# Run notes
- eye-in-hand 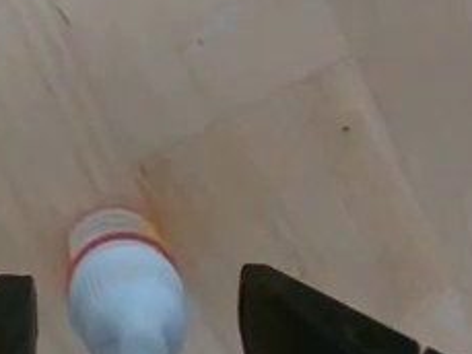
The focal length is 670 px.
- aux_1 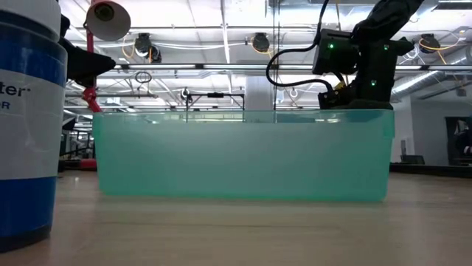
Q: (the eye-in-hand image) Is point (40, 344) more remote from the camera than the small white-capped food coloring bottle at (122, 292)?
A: Yes.
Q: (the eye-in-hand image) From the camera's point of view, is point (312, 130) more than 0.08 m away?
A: Yes.
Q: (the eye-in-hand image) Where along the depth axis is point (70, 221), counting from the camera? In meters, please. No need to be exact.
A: 0.12
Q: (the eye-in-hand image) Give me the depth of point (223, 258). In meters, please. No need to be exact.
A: 0.13
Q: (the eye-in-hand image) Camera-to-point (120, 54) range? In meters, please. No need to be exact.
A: 0.12
